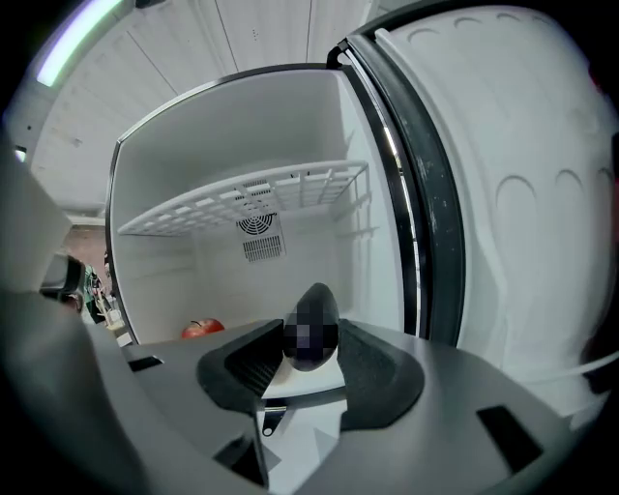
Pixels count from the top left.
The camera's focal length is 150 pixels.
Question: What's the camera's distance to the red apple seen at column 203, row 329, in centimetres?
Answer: 18.7 centimetres, roughly.

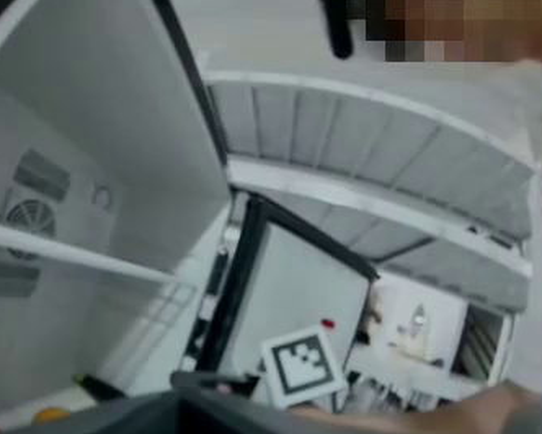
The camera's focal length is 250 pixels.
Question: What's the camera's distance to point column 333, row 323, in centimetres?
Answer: 46.5 centimetres, roughly.

